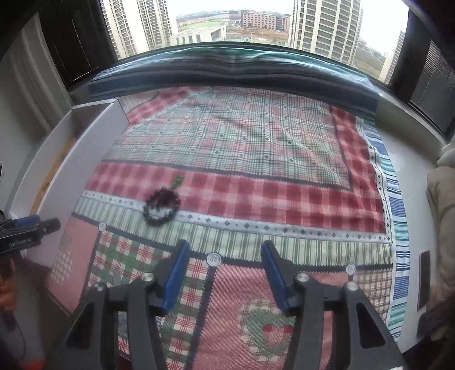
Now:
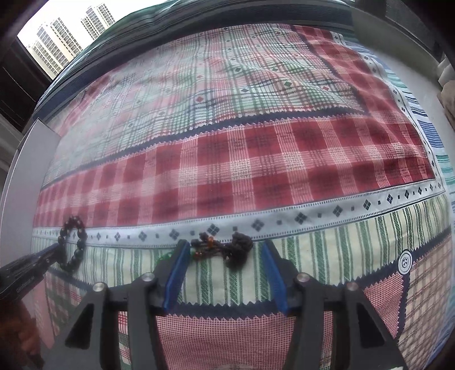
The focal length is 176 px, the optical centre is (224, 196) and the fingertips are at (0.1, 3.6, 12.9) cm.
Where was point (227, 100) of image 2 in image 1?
[281, 164]
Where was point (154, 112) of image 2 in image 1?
[235, 151]
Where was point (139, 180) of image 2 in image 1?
[225, 193]
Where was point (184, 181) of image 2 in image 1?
[254, 202]
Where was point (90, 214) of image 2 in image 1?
[180, 200]
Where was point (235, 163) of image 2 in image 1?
[279, 200]
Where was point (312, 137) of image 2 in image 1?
[317, 197]
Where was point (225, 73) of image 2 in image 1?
[282, 142]
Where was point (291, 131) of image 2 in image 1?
[308, 192]
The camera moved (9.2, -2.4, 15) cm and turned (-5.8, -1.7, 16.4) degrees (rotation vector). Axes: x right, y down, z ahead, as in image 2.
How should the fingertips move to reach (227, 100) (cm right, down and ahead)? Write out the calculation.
Match in image 1: (281, 164)
Lens distortion: too large to triangulate
Depth ~ 17.1 cm
Right of the camera ~ 0.3 cm
Down from the camera ~ -10.6 cm
From the fingertips = (right, down, depth) - fingertips = (0.3, -10.6, 17.1) - (0.1, 3.6, 12.9) = (0.2, -14.2, 4.2) cm
Would the fingertips close on that exact spot? no
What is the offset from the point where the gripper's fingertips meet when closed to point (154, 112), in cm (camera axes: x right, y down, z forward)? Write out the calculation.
Match in image 1: (235, 151)
Lens distortion: too large to triangulate
Depth ~ 19.6 cm
Right of the camera ~ -9.0 cm
Down from the camera ~ -11.0 cm
From the fingertips = (right, down, depth) - fingertips = (-9.0, -11.0, 19.6) - (0.1, 3.6, 12.9) = (-9.1, -14.6, 6.7) cm
Would the fingertips close on that exact spot? no
